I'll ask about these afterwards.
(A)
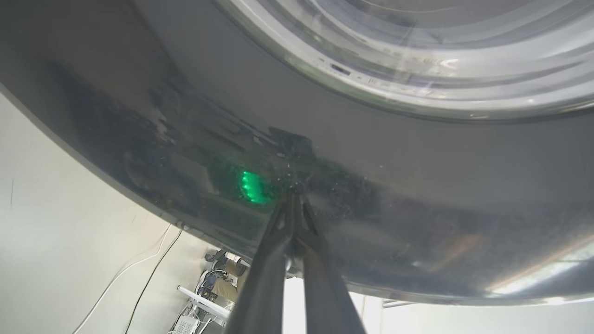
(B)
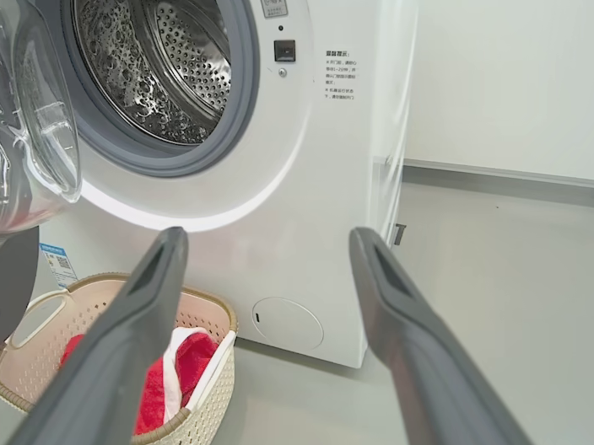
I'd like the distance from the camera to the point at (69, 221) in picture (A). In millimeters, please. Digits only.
441
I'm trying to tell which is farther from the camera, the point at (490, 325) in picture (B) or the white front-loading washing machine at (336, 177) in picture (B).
point at (490, 325) in picture (B)
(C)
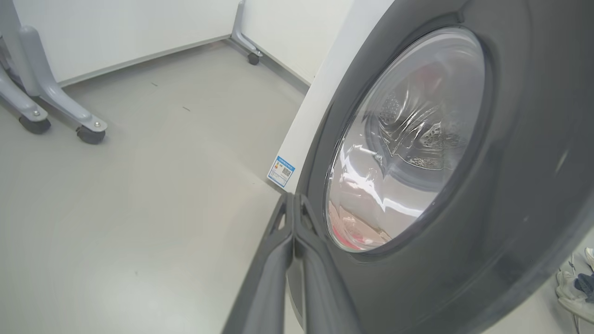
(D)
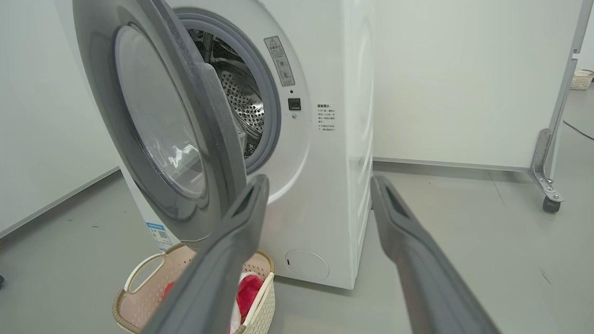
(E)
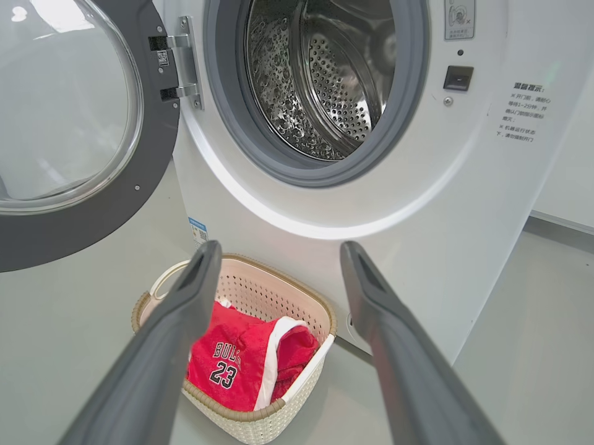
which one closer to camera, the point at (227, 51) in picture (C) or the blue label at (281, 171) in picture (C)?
blue label at (281, 171) in picture (C)
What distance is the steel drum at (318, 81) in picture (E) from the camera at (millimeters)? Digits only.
729
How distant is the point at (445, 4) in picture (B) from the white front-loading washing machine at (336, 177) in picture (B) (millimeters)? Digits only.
619
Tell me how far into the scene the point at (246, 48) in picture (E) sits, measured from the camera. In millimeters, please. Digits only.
460
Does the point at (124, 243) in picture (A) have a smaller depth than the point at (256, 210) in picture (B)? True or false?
false
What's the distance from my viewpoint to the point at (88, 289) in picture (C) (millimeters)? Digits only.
377
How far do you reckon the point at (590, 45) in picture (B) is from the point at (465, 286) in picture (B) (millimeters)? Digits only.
508
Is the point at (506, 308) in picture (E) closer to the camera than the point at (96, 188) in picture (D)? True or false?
true
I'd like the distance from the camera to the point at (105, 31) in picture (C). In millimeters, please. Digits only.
603
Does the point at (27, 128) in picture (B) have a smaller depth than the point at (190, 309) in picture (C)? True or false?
true
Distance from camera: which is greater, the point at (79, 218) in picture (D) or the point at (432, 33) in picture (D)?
point at (79, 218) in picture (D)
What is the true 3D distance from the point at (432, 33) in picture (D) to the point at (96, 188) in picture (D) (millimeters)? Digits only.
1607
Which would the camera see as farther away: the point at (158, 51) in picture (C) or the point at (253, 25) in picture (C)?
point at (253, 25) in picture (C)
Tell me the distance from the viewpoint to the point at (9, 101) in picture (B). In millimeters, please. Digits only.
302
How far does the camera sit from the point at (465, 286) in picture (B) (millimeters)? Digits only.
733
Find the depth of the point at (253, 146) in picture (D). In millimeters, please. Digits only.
519
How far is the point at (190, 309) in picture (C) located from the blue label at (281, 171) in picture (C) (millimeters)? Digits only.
407
